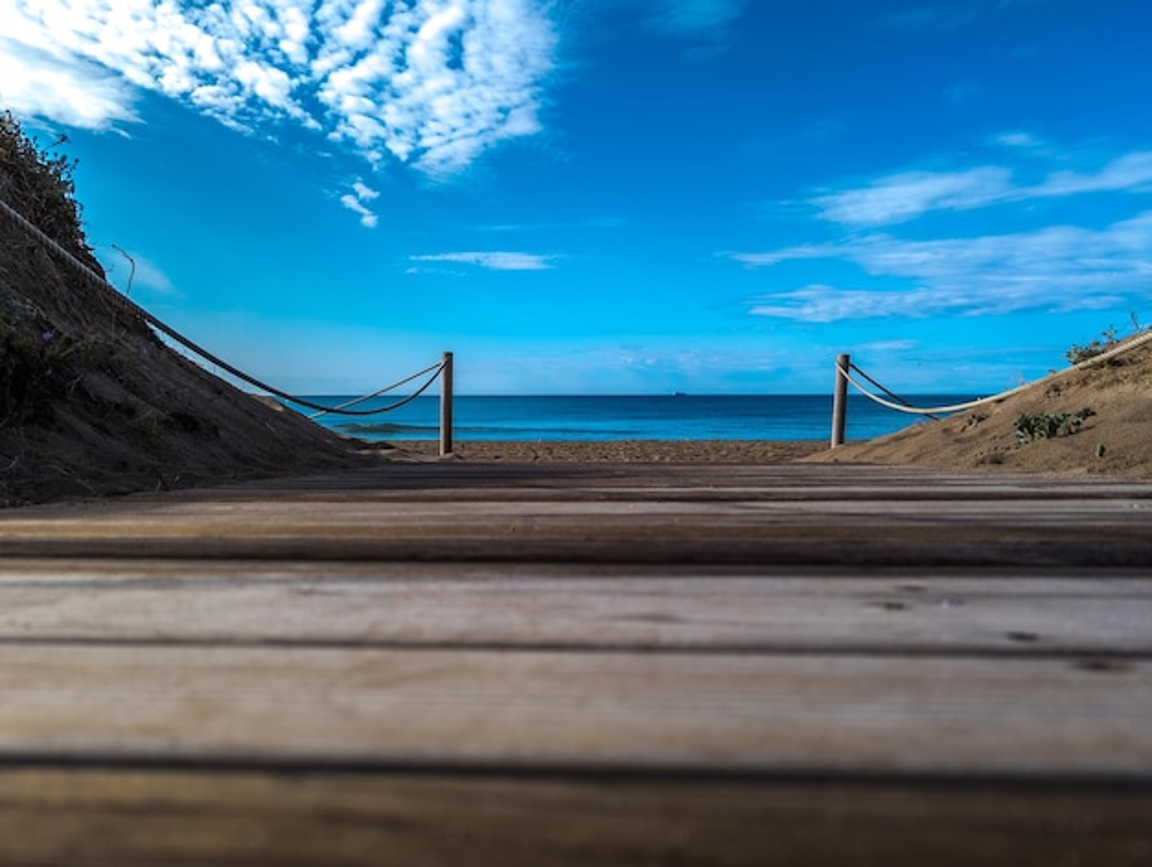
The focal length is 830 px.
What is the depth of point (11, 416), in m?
3.43
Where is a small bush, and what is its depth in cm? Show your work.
Location: (1049, 424)
Endpoints: (1016, 431), (1095, 413)
Size in the image = √((1095 - 1016)² + (431 - 413)²) = 81 px
True size ≈ 46.9 cm
Distance from the camera = focal length · true size / size in the image = 830 · 46.9 / 81 = 480.6 cm
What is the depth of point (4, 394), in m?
3.44
